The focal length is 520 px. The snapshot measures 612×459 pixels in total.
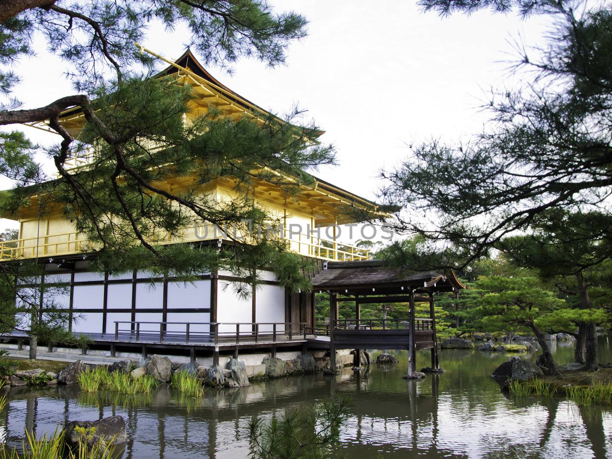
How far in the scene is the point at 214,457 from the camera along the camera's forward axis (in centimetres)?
630

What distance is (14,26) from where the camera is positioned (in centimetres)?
587

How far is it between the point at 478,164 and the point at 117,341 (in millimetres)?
12879

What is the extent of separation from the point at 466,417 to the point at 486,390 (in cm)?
339

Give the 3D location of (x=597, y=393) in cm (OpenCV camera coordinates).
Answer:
(551, 310, 990)

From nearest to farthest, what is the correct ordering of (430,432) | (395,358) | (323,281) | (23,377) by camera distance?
(430,432) < (23,377) < (323,281) < (395,358)

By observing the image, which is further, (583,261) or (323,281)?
(323,281)

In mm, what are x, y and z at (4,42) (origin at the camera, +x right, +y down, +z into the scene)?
(-3602, -2235, 6078)

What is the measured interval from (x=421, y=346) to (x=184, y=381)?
688 cm

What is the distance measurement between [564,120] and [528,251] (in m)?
1.93

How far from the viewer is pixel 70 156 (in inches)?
202

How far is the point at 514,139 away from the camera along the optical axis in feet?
11.4

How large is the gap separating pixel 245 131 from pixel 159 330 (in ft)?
37.2

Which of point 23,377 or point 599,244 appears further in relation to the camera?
point 23,377

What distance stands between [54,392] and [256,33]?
29.9ft

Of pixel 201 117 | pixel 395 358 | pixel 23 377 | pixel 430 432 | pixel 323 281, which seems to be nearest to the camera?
pixel 201 117

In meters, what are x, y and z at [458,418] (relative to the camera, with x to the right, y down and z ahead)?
(2.56, 3.19, 8.78)

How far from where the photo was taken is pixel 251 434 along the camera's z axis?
369 centimetres

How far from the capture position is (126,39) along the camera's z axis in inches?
228

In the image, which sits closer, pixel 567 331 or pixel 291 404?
pixel 291 404

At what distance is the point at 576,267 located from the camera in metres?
5.02

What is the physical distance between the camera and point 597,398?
9.83 m

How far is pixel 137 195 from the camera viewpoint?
5.61 metres
